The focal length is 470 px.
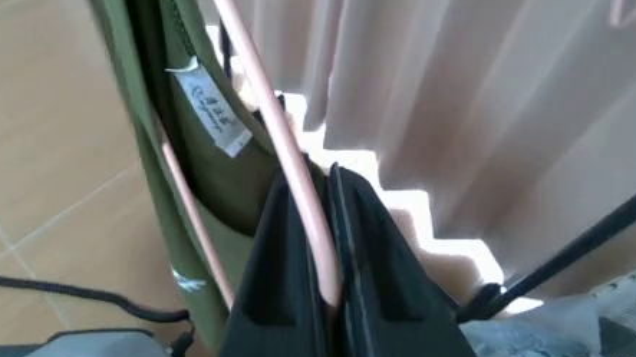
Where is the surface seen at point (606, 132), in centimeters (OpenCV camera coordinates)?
(42.4, -6.7, 72.0)

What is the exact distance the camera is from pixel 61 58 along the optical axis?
130.3 cm

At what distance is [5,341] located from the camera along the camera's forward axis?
0.934m

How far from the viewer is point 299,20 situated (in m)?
0.970

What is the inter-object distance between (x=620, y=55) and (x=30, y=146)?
1.252 meters

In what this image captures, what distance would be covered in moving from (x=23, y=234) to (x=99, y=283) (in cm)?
23.6

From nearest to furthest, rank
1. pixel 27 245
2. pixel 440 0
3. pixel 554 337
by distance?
pixel 554 337, pixel 440 0, pixel 27 245

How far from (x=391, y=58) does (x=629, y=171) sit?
432 millimetres

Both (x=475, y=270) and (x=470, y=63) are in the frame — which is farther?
(x=475, y=270)

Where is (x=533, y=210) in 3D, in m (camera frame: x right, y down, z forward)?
(0.412, 0.062, 0.925)

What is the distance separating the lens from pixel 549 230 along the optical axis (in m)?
0.925

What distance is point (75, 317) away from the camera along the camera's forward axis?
96.5 centimetres

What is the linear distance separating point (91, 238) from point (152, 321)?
260 mm

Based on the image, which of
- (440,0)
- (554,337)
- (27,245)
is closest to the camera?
(554,337)

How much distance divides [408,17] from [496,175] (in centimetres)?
35.0

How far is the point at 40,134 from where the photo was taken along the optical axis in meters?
1.182

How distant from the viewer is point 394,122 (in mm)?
1006

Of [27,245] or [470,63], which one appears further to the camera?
[27,245]

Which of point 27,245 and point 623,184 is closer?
point 623,184

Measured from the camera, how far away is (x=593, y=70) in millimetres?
668

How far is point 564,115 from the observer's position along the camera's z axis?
74.5 cm

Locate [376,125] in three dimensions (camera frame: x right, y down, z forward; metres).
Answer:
(0.132, -0.119, 1.087)

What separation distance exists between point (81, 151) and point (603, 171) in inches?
44.51
